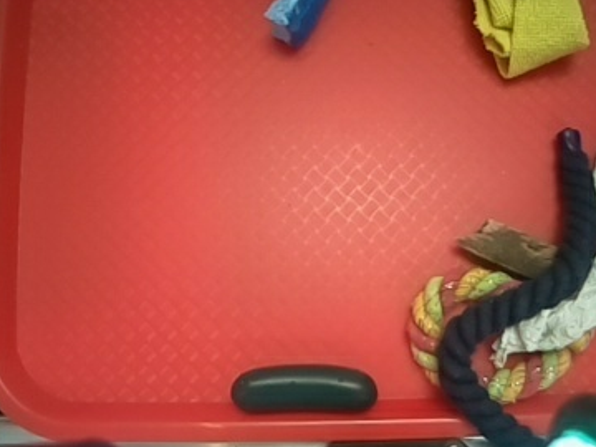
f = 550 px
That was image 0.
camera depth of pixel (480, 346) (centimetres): 27
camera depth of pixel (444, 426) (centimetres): 26
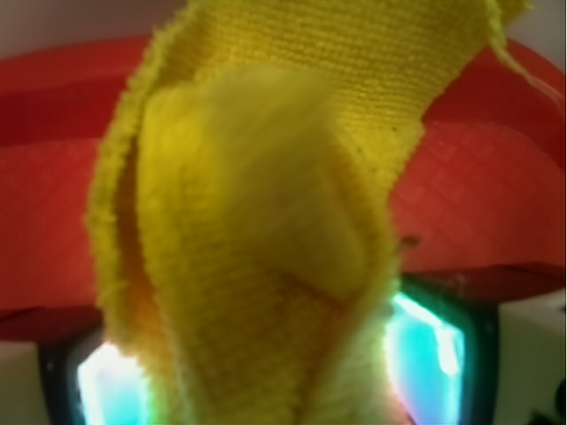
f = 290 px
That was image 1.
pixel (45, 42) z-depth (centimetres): 8
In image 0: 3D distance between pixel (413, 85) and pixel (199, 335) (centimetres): 18
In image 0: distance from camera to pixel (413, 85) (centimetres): 31
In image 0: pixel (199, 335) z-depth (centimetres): 29
